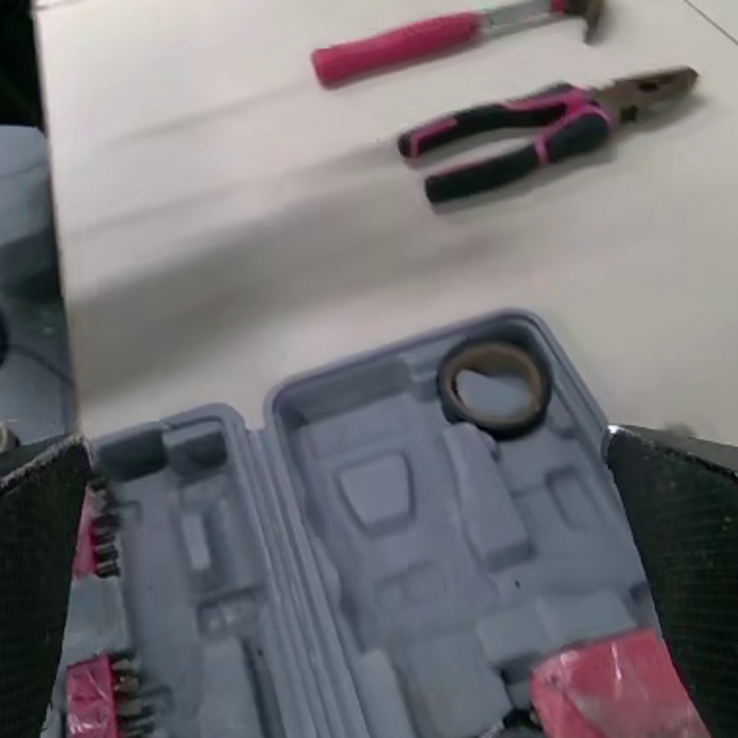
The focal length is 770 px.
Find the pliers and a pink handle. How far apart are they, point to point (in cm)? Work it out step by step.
Pliers: at (579, 119), depth: about 37.8 cm
Pink handle: at (336, 65), depth: about 45.4 cm
Gap in the image plane: about 12.9 cm
Depth gap = 45.4 - 37.8 = 7.6 cm
Distance = sqrt(gap in the image plane^2 + depth gap^2) = sqrt(12.9^2 + 7.6^2) = 15.0 cm
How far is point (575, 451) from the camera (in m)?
0.285
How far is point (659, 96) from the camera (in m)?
0.382
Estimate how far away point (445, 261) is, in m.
0.361
